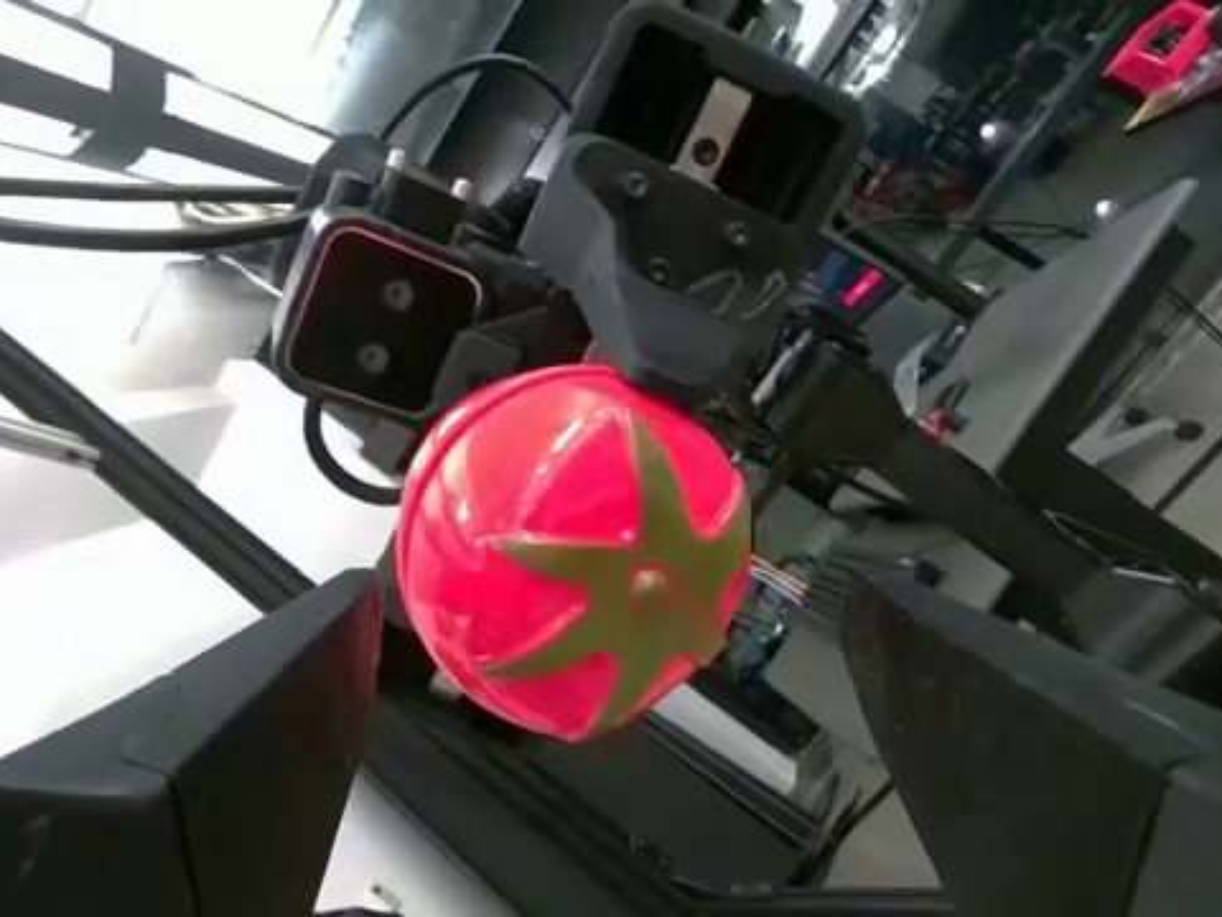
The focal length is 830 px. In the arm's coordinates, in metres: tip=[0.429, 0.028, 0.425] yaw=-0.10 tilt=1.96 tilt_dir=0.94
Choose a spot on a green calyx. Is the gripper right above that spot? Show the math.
Green calyx: pixel (635, 574)
Where the gripper would land: (622, 599)
Gap right in the picture ~ 0.002 m
Gap up in the picture ~ -0.005 m (measured in the arm's xy plane; from this camera angle, the point appears above the landing spot)
Picture right, in the arm's axes = (cos(yaw), sin(yaw)) = (cos(-0.10), sin(-0.10)) = (0.995, -0.100)
Picture up, in the arm's axes = (-sin(yaw), cos(yaw)) = (0.100, 0.995)
Move = gap right * picture right + gap up * picture up = 0.002 * (0.995, -0.100) + (-0.005) * (0.100, 0.995) = (0.001, -0.005) m
Target = tip + move = (0.429, 0.028) + (0.001, -0.005) = (0.430, 0.023) m
Distance to move = sqrt(0.001**2 + (-0.005)**2) = 0.005 m
Lined up (within 0.02 m)? 0.005 < 0.02, so yes
